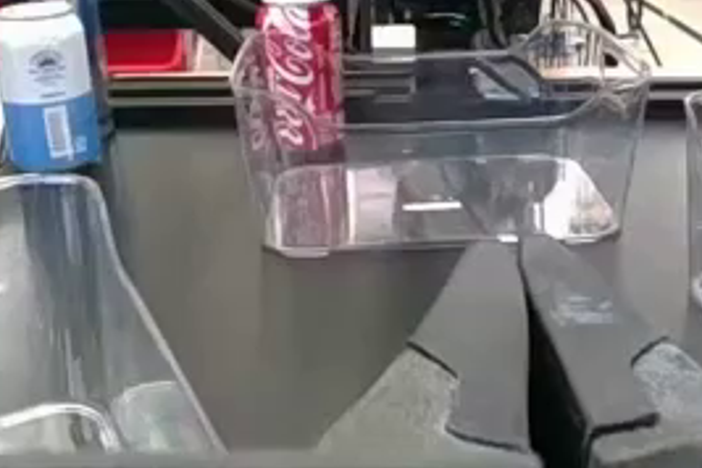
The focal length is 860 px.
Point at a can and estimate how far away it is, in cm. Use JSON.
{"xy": [38, 40], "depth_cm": 60.8}
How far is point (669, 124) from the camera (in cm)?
73.5
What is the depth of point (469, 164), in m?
0.516
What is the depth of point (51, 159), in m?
0.637
